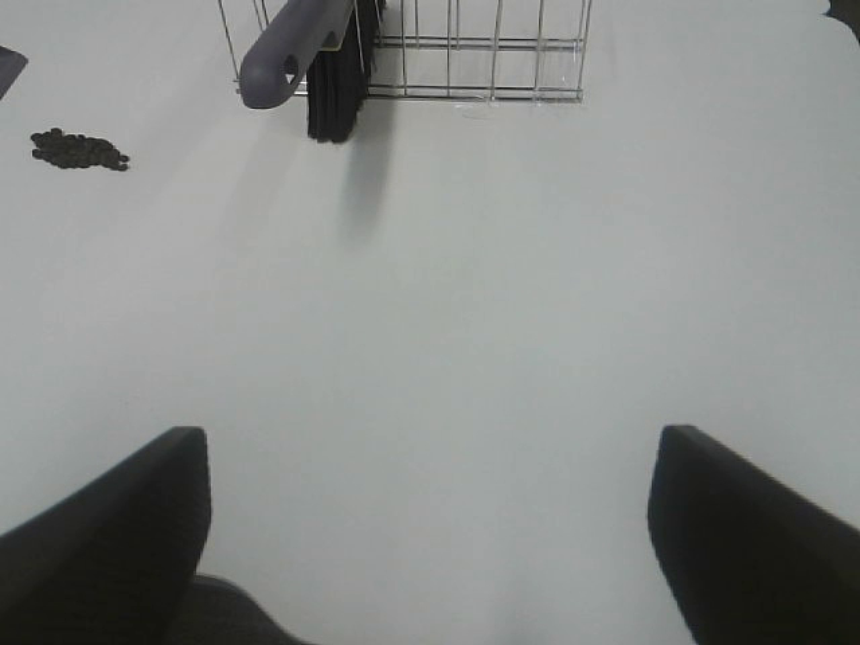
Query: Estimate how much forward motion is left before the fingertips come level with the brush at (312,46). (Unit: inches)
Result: about 14.2 inches
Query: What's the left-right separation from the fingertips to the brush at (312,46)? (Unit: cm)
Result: 6.7 centimeters left
